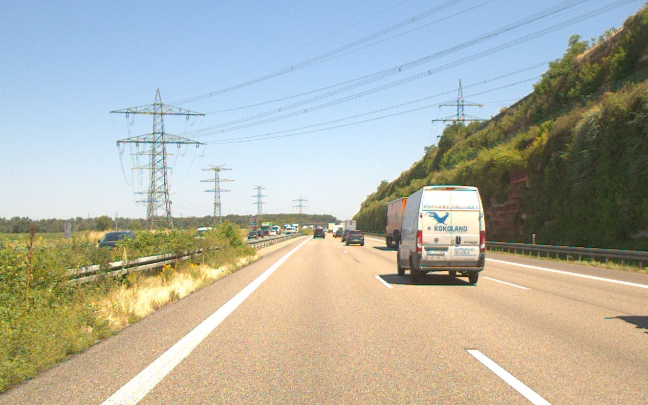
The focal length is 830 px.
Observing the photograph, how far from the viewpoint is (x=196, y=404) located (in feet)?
23.2

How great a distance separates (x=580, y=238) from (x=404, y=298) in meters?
33.6

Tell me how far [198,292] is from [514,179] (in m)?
56.3

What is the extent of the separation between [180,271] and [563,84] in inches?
2411

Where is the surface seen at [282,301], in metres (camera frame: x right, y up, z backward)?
(-0.88, -2.00, -17.47)

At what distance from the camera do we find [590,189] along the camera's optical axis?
162 feet

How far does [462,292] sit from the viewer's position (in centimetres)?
2013

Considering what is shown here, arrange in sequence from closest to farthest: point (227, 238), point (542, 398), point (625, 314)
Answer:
point (542, 398), point (625, 314), point (227, 238)

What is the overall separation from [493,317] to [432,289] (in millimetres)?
6944

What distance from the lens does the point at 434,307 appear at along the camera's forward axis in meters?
16.5

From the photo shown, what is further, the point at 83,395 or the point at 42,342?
the point at 42,342

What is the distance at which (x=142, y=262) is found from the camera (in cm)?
2129

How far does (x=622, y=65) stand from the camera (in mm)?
61521

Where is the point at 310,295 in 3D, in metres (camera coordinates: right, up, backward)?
(-0.31, -2.06, -19.17)

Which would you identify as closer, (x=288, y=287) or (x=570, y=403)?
(x=570, y=403)

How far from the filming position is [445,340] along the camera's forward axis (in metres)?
11.5

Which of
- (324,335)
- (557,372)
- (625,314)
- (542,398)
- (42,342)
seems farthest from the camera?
(625,314)

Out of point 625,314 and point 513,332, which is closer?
point 513,332

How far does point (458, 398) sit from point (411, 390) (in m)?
0.56

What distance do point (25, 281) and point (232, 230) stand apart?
99.8 feet

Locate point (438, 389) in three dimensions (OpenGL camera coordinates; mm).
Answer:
(1096, -1702, -7823)

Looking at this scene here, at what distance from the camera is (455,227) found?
2254 cm

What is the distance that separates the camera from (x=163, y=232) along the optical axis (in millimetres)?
23897
